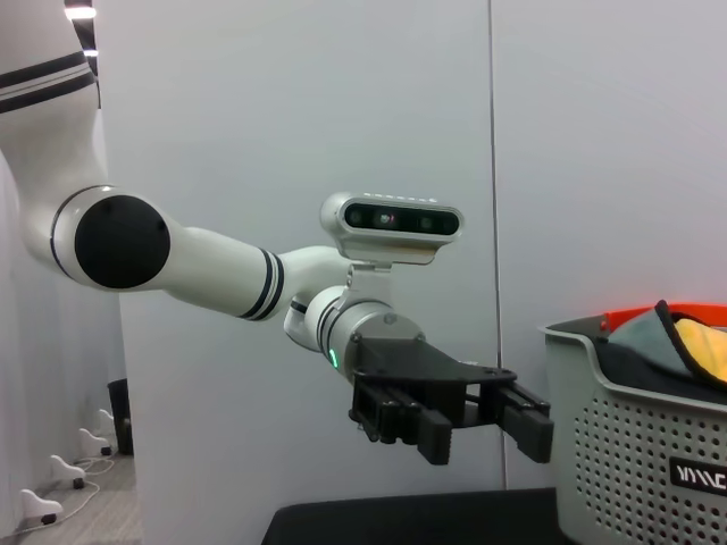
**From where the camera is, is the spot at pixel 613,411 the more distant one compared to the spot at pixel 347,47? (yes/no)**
no

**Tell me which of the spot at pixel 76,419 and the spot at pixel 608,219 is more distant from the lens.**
spot at pixel 76,419

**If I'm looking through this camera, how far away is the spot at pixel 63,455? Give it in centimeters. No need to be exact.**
253

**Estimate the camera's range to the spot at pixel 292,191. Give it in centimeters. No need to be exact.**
70

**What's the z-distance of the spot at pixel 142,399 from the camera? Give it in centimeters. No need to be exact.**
71

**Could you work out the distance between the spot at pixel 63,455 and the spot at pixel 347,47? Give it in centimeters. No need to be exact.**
232

